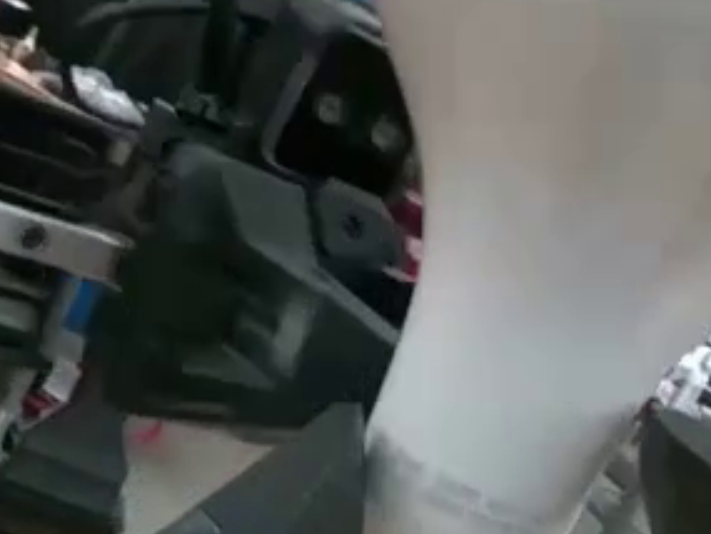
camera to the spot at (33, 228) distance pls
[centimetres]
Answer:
Roughly 18.4 centimetres from the viewpoint.
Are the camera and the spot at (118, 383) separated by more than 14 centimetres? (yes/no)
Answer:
Yes.
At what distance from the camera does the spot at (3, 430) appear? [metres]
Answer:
It's 2.252 metres away.
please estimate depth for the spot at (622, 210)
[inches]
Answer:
Depth: 3.6 inches.
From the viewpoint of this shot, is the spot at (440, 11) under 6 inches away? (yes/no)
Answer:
Yes.
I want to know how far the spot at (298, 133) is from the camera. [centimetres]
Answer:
21.0 centimetres or so.
